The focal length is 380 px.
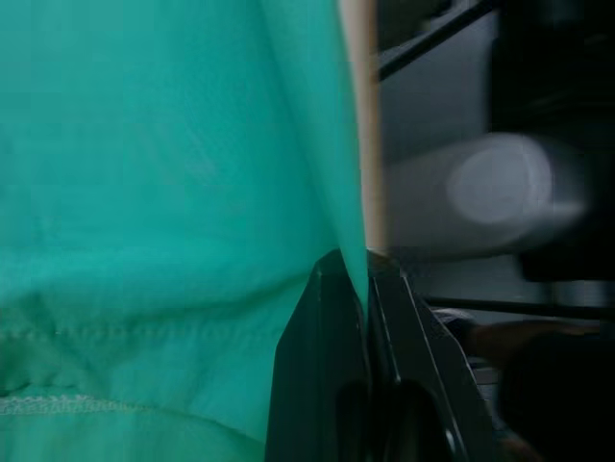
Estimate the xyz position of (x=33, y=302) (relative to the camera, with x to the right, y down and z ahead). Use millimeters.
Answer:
(-69, 18, 93)

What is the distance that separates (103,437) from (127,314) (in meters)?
0.03

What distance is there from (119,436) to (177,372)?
0.02m

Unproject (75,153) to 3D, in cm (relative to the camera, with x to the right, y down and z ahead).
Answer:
(-6.6, -2.2, 10.6)

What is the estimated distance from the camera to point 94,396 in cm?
9.5

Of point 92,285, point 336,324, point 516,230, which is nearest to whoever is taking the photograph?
point 336,324

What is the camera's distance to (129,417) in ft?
0.32

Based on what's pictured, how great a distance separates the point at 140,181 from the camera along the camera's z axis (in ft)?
0.34

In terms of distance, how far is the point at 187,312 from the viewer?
0.10 meters

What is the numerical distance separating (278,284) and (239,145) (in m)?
0.04

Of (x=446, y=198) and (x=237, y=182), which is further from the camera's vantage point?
(x=446, y=198)

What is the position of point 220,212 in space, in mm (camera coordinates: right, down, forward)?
(-24, -5, 102)

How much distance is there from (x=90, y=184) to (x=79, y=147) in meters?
0.01

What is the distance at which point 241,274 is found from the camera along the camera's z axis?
96mm

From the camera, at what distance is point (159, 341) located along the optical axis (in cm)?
9.7

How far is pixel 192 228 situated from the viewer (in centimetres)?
10.2

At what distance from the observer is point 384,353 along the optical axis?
0.06 metres

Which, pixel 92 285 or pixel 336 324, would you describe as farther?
pixel 92 285

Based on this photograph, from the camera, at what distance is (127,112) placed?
109 mm

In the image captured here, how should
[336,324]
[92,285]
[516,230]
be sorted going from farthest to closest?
[516,230] > [92,285] > [336,324]

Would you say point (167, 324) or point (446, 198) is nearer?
point (167, 324)

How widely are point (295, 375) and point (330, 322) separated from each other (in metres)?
0.01

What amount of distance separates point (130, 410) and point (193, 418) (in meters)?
0.02
